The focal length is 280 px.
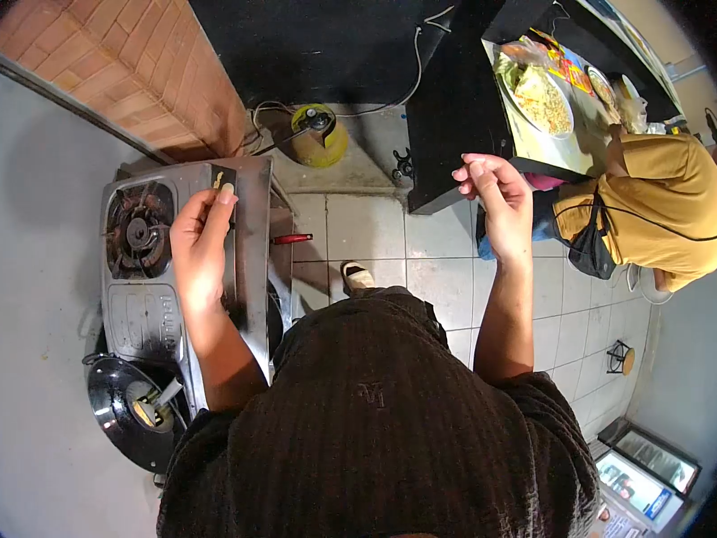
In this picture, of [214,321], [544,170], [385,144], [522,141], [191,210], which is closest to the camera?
[191,210]

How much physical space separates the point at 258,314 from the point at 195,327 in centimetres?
38.3

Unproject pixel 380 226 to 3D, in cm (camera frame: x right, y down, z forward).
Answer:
(11.7, -22.1, 143.3)

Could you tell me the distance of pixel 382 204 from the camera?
1432mm

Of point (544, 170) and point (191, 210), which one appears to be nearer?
point (191, 210)

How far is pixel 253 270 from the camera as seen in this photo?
0.644 m

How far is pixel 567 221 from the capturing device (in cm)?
67.1

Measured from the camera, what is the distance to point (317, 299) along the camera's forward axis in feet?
4.670

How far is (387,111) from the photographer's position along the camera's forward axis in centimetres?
131.6

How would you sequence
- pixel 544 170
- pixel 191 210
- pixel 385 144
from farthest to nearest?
pixel 385 144 > pixel 544 170 > pixel 191 210

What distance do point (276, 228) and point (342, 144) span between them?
49.9 centimetres

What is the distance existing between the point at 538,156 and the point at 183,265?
2.504 ft

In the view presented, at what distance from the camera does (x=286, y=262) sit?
126.5 centimetres

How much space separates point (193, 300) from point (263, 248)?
0.416m

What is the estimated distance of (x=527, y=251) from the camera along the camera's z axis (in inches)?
10.67

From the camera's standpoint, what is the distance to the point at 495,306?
330 mm

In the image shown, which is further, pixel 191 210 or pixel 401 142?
pixel 401 142

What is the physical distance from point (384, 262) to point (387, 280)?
9.4 centimetres

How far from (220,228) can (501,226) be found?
0.283 m

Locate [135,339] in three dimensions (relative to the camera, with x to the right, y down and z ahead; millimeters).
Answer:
(-523, 163, 477)

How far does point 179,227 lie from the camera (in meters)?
0.231

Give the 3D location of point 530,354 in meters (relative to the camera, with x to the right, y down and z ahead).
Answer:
(0.246, 0.117, 0.320)
